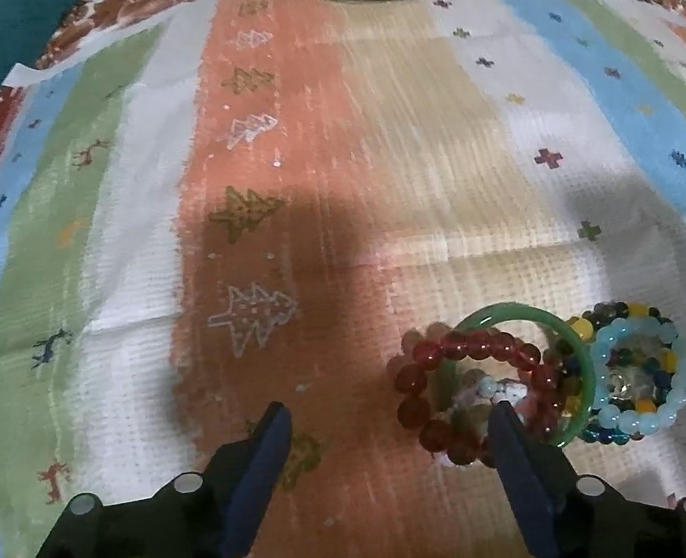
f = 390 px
> Where along the depth axis is the surface at x=630, y=523, counting from the camera in inches? Round it.
Somewhere near 2 in.
> Depth reading at the surface at x=55, y=340 in inches? Round it.
The depth is 7 in.
> Please determine how far apart the surface at x=55, y=340 and the surface at x=402, y=499 are. (in inches) Round it.
Close to 8 in.
> What depth would a depth sensor at the camera report for the surface at x=155, y=418 in inches? Round it.
I'd estimate 6 in.
> Depth to the surface at x=60, y=230, please. (in inches) Round it.
I'd estimate 9 in.
> Looking at this photo, is the surface at x=238, y=28 farther from the camera than the surface at x=402, y=499?
Yes.
